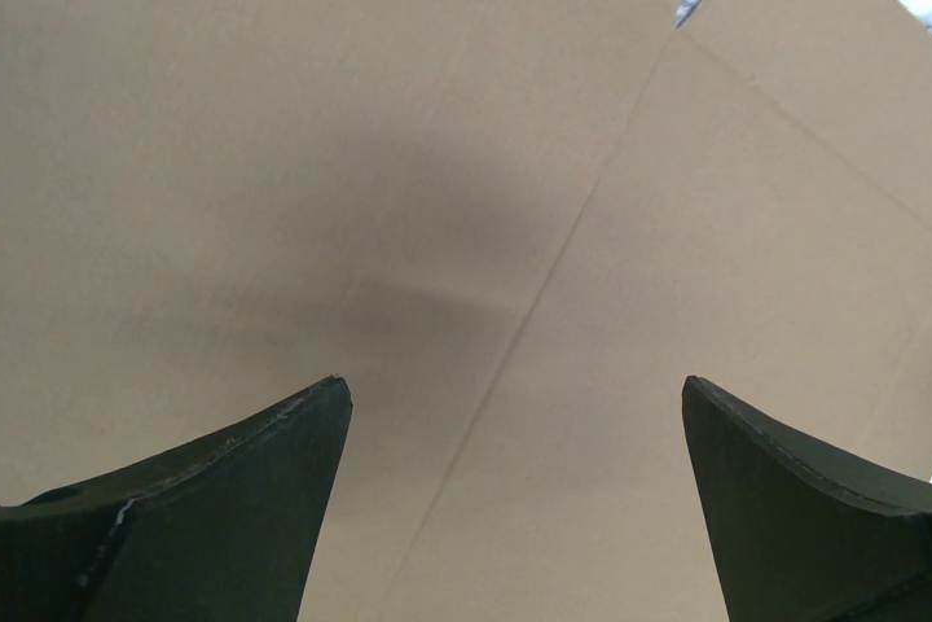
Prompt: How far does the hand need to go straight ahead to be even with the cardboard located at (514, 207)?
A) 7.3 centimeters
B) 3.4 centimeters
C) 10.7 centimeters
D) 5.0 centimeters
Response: A

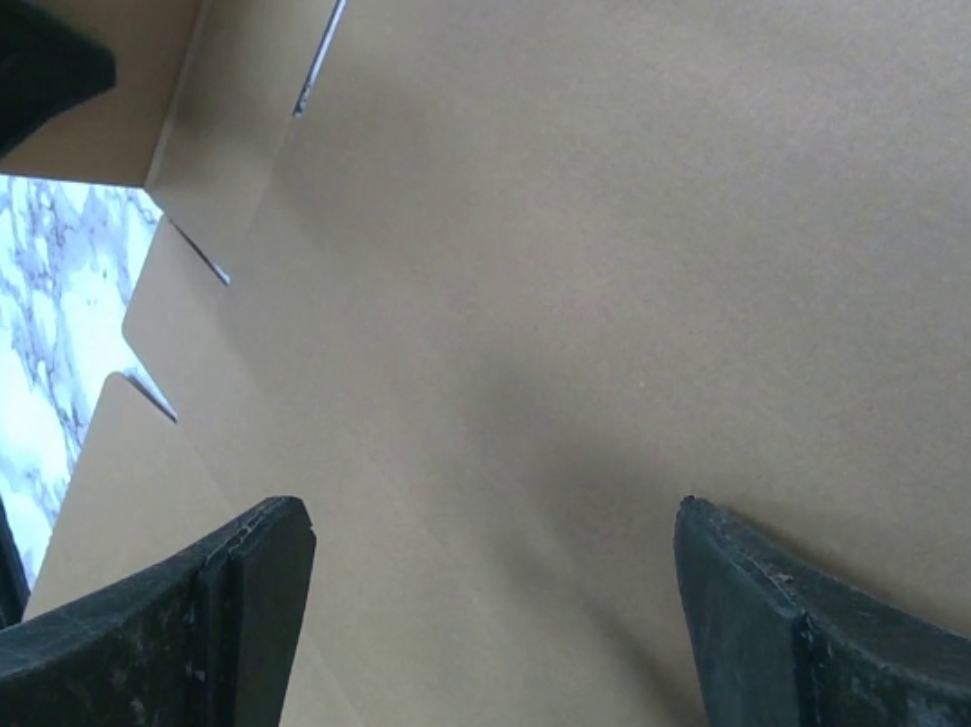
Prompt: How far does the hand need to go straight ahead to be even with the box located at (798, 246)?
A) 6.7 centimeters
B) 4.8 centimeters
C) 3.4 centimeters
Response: C

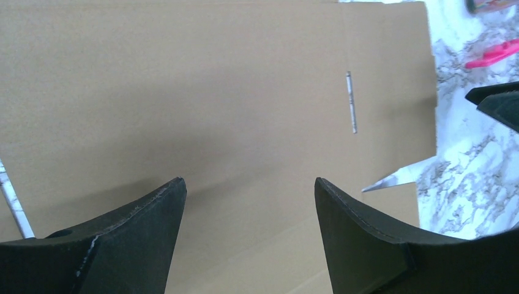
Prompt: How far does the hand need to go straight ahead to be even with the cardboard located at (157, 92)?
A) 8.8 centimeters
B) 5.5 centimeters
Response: B

